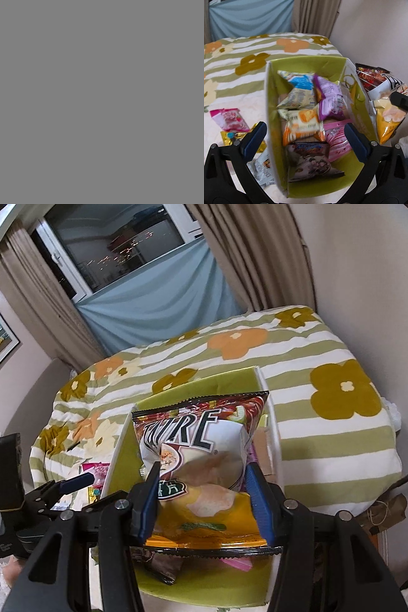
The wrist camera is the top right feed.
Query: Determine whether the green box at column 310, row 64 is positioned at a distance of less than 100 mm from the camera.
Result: No
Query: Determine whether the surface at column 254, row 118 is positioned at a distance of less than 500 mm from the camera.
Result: Yes
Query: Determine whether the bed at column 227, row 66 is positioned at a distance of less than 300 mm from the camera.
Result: No
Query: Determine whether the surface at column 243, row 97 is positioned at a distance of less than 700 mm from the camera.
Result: Yes
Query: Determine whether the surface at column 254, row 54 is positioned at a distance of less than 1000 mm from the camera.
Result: Yes
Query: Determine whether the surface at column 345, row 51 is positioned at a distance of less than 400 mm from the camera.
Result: No
